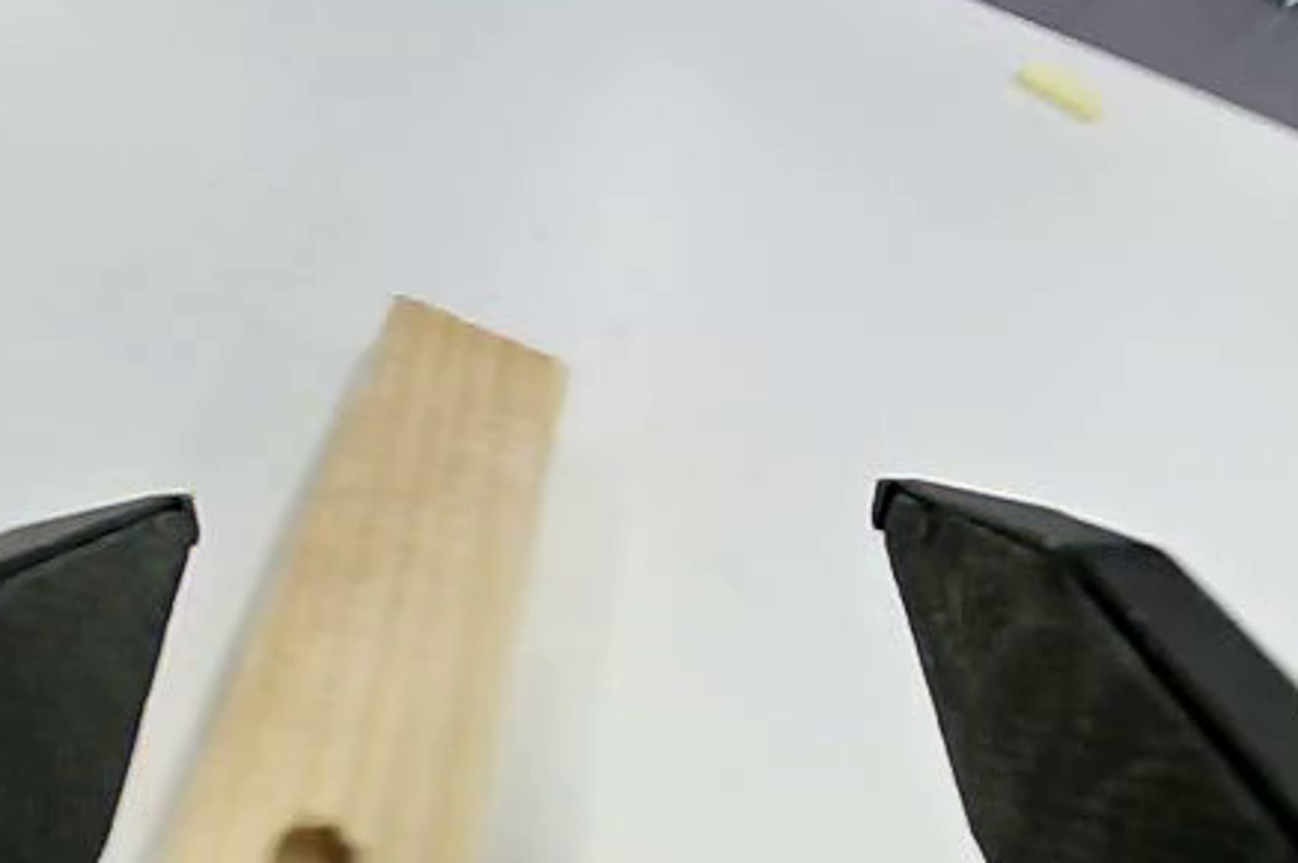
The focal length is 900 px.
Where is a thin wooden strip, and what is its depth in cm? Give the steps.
Position in the image: (355, 724)
Edge pixels: (237, 668), (486, 765)
Size in the image = sqrt((486 - 237)**2 + (765 - 668)**2) = 267 px
Real size ~ 3.4 cm
Distance from the camera = focal length * real size / size in the image = 900 * 3.4 / 267 = 11.5 cm
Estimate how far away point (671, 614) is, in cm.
16.2
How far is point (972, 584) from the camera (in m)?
0.08
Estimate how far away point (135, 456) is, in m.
0.15
